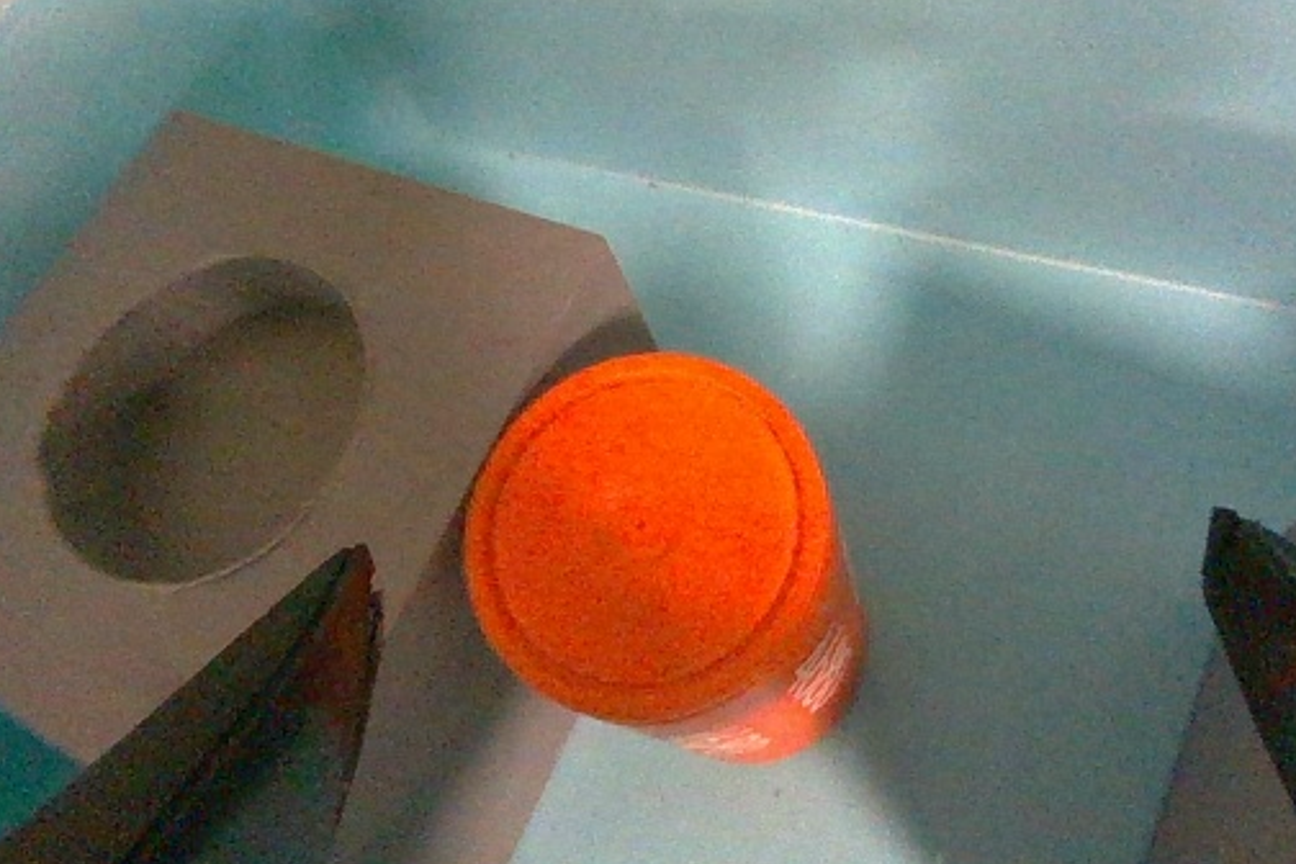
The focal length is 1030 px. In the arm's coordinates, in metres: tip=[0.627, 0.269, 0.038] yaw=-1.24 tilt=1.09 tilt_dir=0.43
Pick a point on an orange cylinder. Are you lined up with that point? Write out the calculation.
Orange cylinder: at (659, 561)
Where the gripper would land if it went straight down: (765, 621)
Gap right in the image ~ -0.012 m
Gap up in the image ~ 0.007 m
Image right, in the arm's axes = (cos(yaw), sin(yaw)) = (cos(-1.24), sin(-1.24)) = (0.325, -0.946)
Image up, in the arm's axes = (-sin(yaw), cos(yaw)) = (0.946, 0.325)
Move = gap right * image right + gap up * image up = -0.012 * (0.325, -0.946) + 0.007 * (0.946, 0.325) = (0.003, 0.014) m
New position = tip + move = (0.627, 0.269) + (0.003, 0.014) = (0.630, 0.283) m
Distance to move = sqrt(0.003**2 + 0.014**2) = 0.014 m
Lined up (within 0.02 m)? 0.014 < 0.02, so yes
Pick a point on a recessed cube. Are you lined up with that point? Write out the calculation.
Recessed cube: at (201, 446)
Where the gripper would land if it went straight down: (765, 621)
Gap right in the image ~ -0.085 m
Gap up in the image ~ 0.032 m
Image right, in the arm's axes = (cos(yaw), sin(yaw)) = (cos(-1.24), sin(-1.24)) = (0.325, -0.946)
Image up, in the arm's axes = (-sin(yaw), cos(yaw)) = (0.946, 0.325)
Move = gap right * image right + gap up * image up = -0.085 * (0.325, -0.946) + 0.032 * (0.946, 0.325) = (0.003, 0.091) m
New position = tip + move = (0.627, 0.269) + (0.003, 0.091) = (0.630, 0.360) m
Distance to move = sqrt(0.003**2 + 0.091**2) = 0.091 m
Lined up (within 0.02 m)? 0.091 >= 0.02, so no
